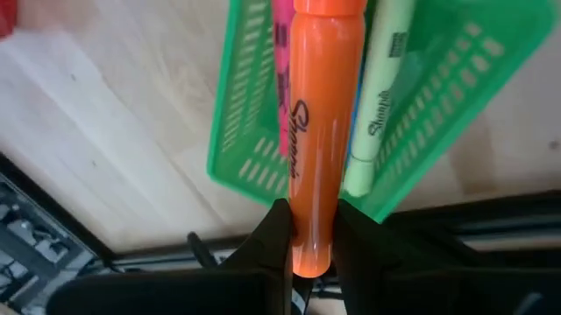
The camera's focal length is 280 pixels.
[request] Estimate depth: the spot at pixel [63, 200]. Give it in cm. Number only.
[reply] 48.7
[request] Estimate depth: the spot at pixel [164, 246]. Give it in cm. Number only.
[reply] 45.4
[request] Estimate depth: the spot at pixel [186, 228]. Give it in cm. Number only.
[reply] 39.2
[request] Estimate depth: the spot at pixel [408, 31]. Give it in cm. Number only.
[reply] 12.6
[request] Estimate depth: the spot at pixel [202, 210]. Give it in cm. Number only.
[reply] 34.5
